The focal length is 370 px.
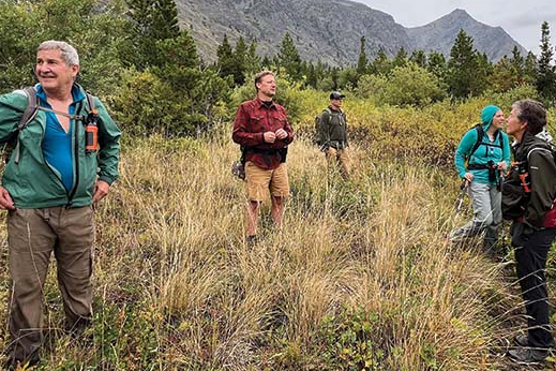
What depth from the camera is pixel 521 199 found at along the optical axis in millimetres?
2664

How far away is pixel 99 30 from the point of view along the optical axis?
1671 centimetres

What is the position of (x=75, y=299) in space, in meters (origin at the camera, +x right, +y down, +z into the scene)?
(-1.29, 0.72, 2.70)

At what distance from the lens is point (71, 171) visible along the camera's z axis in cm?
248

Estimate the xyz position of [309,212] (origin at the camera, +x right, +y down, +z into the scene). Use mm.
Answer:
(420, 312, 4559)

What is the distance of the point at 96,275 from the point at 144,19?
25657 millimetres

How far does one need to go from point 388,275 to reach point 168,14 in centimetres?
2230

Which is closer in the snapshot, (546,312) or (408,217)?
(546,312)

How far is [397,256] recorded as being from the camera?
11.7 feet

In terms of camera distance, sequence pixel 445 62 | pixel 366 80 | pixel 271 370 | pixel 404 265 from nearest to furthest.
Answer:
pixel 271 370 → pixel 404 265 → pixel 366 80 → pixel 445 62

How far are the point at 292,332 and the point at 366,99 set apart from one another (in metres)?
29.8

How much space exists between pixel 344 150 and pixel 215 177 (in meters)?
2.63

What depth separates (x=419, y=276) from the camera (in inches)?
119

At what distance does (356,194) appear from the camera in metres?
5.41

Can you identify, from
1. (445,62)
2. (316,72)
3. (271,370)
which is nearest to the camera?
(271,370)

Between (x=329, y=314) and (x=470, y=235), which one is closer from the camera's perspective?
(x=329, y=314)

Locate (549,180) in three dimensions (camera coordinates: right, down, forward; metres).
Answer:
(2.01, -0.04, 2.50)

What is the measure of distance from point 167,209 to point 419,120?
1087cm

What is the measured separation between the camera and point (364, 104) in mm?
23160

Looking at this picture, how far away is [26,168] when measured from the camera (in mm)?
2378

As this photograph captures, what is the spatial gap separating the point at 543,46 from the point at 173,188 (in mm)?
41170

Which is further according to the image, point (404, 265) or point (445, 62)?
point (445, 62)

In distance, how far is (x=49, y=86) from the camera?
8.01 ft
